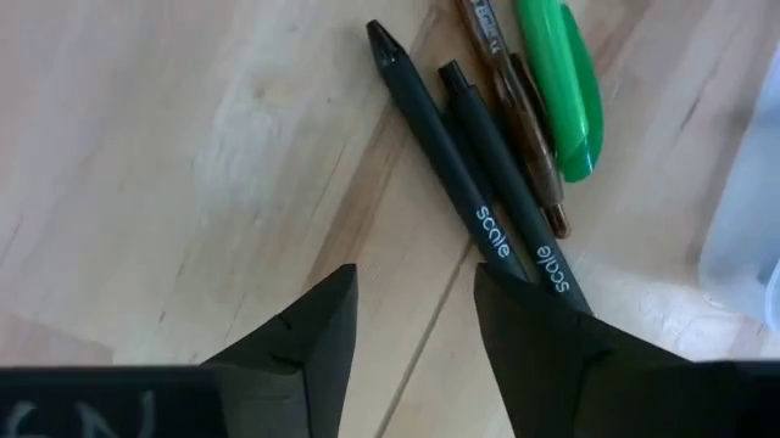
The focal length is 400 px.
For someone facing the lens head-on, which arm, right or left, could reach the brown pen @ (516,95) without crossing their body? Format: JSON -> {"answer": "left"}
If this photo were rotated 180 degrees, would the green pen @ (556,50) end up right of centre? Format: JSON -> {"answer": "no"}
